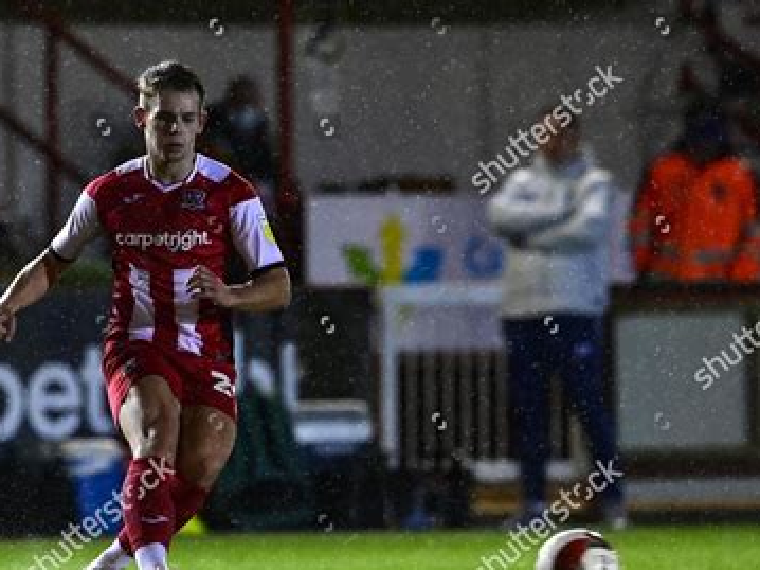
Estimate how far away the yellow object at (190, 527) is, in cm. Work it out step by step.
Opposite edges: (177, 532), (206, 532)
Real size ≈ 16.2 cm
Size in pixels = 206 − 177 = 29 px
Focal length ≈ 2980 px
Distance = focal length × real size ÷ size in pixels = 2980 × 16.2 ÷ 29 = 1664.7 cm
